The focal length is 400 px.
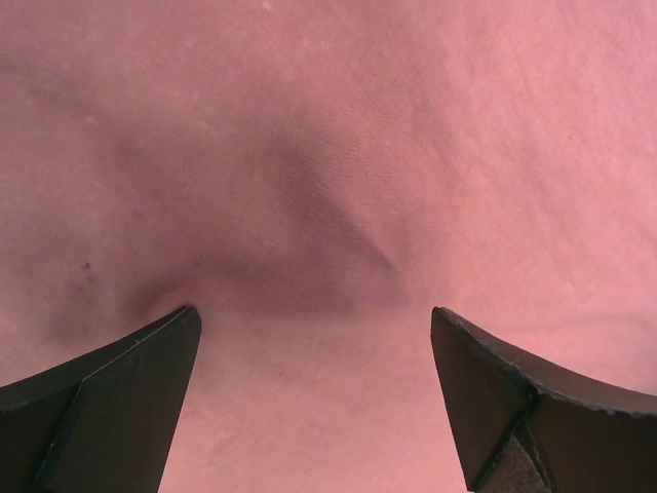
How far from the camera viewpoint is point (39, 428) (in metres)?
0.067

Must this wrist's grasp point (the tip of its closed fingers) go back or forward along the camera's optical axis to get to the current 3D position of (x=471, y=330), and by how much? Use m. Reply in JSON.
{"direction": "back", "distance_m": 0.033}

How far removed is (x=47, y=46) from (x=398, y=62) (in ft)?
0.350

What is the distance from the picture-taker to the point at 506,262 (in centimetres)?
18.3

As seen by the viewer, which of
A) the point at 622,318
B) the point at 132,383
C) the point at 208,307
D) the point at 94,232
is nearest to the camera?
the point at 132,383

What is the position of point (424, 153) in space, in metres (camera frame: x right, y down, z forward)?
(0.034, -0.037, 0.153)

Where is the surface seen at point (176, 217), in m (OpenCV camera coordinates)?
(-0.054, -0.011, 0.136)

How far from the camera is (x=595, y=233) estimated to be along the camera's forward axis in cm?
19.2

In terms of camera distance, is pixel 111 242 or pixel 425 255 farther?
pixel 425 255

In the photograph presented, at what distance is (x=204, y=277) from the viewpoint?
147mm

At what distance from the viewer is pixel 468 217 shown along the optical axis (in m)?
0.169

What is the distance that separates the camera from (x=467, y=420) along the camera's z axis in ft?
0.357

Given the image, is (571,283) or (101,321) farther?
(571,283)

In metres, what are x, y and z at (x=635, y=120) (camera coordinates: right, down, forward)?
(0.133, -0.057, 0.175)

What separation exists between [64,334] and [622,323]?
0.887 ft

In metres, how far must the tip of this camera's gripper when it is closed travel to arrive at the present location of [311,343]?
0.026

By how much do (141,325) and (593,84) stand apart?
20.3 centimetres

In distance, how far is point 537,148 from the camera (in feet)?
0.545

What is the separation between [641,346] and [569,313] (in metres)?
0.069

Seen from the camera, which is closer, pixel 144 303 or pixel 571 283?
pixel 144 303

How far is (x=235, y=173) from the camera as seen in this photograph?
0.448 ft

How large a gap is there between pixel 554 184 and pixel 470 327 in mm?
96

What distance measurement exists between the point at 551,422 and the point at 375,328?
11.0 centimetres

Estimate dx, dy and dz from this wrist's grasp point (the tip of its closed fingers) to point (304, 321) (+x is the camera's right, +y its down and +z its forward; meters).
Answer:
(-0.004, 0.005, 0.017)

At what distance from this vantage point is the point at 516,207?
0.571 feet

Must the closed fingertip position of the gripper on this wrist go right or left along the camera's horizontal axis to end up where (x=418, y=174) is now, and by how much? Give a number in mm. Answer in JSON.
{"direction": "right", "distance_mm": 40}

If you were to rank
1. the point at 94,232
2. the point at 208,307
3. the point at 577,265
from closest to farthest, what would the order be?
the point at 94,232 < the point at 208,307 < the point at 577,265
